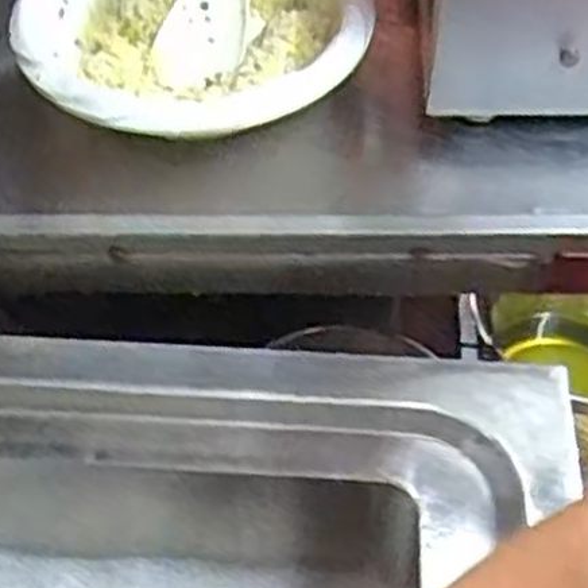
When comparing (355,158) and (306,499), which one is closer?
(306,499)

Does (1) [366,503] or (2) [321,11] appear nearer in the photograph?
(1) [366,503]

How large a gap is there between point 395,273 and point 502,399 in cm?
10.0

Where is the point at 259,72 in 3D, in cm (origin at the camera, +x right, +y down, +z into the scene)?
(-2.2, -14.1, 64.0)

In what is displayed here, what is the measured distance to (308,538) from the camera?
0.662 m

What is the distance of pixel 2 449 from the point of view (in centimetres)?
60.2

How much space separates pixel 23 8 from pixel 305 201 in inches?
9.39

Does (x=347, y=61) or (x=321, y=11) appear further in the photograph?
(x=321, y=11)

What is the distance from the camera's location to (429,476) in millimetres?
588

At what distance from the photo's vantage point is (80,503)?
25.34 inches

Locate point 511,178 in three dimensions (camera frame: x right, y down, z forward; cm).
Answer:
(14.7, -7.8, 69.2)

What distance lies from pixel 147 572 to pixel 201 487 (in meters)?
0.122

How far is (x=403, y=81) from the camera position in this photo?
0.688 meters

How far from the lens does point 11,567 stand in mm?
700

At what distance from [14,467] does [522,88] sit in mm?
398

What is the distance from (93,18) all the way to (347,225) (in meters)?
0.265

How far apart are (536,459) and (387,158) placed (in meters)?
0.227

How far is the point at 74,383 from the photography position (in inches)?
24.40

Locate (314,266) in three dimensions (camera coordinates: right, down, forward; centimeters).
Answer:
(1.3, -1.7, 63.1)

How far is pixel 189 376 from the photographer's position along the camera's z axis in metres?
0.623

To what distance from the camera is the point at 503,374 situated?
628 mm
